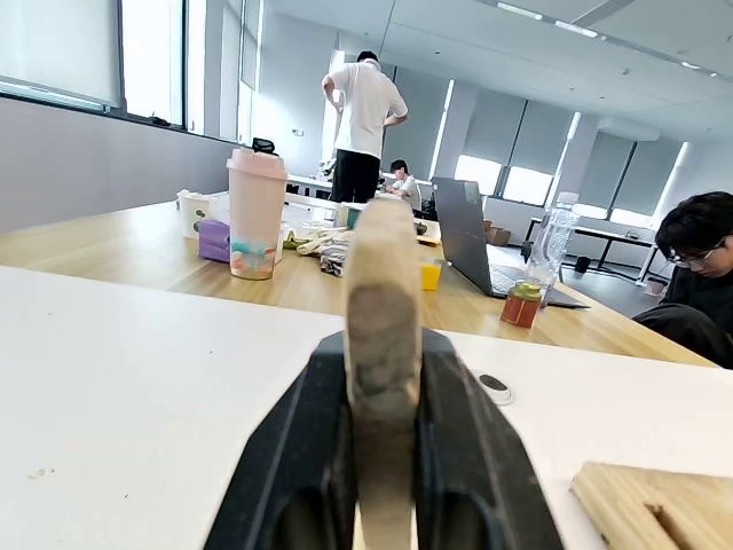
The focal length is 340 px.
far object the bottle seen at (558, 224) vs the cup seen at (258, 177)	the bottle
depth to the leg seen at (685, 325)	81 cm
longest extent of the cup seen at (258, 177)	18 cm
